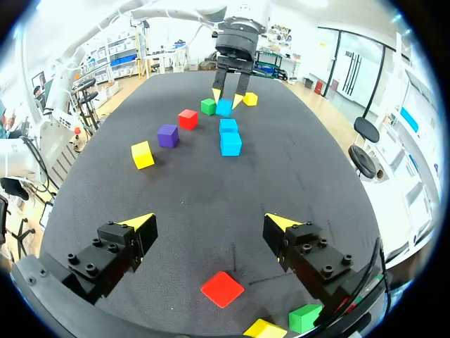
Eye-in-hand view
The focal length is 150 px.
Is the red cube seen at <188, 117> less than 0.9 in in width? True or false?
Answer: false
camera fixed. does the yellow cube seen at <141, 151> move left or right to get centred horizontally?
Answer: right
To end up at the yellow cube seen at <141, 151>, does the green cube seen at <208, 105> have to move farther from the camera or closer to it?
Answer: closer
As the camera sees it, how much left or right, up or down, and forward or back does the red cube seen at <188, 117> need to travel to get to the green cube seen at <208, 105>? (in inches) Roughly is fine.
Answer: right by 1 in; up by 2 in; forward by 2 in
